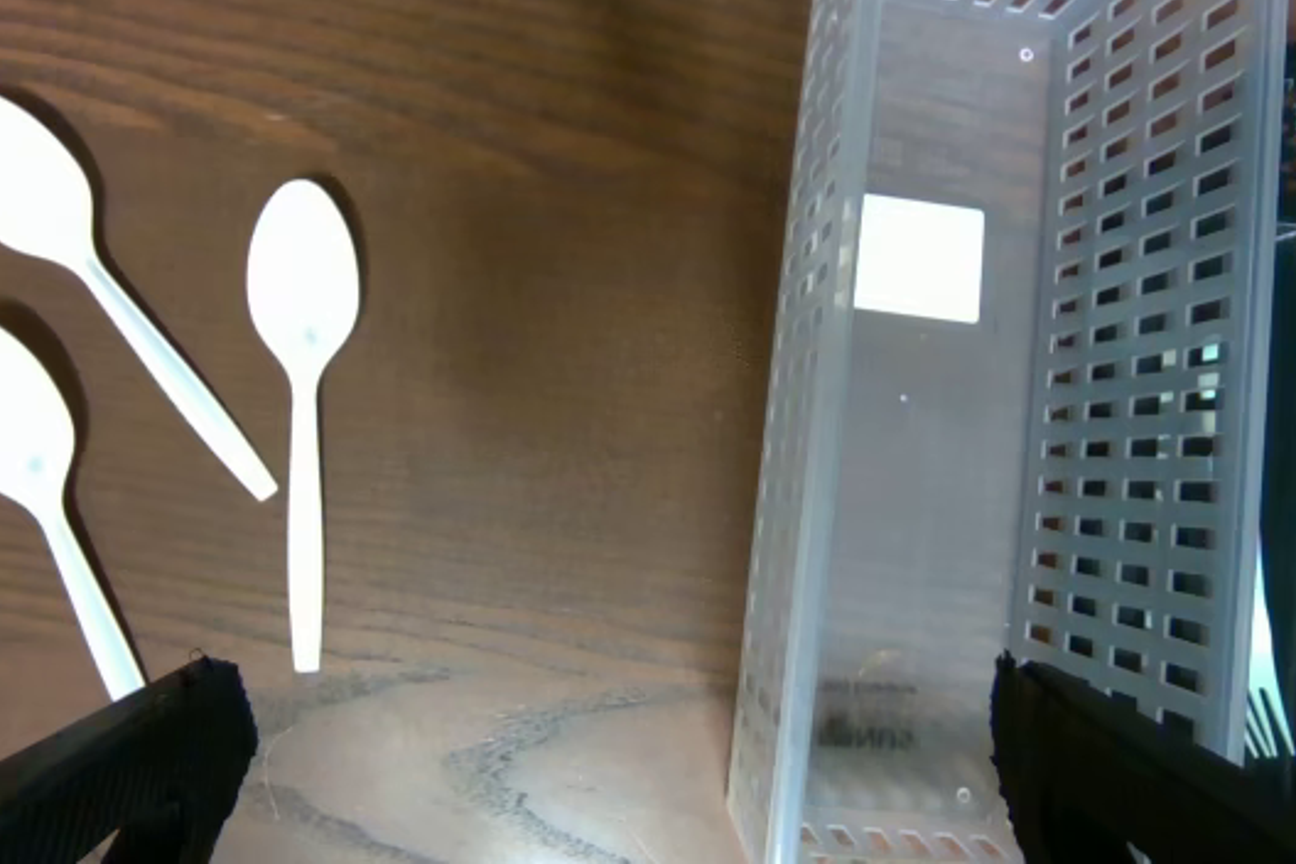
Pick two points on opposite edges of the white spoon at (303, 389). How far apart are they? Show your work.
True size ≈ 17.3 cm
Endpoints: (303, 180), (303, 671)
Size in pixels = 671 − 180 = 491 px
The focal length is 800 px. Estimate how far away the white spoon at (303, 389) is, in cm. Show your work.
Depth = focal length × true size / size in pixels = 800 × 17.3 / 491 = 28.2 cm
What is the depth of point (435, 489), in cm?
28.6
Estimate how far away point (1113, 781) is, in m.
0.073
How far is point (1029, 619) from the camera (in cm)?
29.6
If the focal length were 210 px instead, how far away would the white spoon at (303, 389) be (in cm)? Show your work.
Depth = focal length × true size / size in pixels = 210 × 17.3 / 491 = 7.4 cm
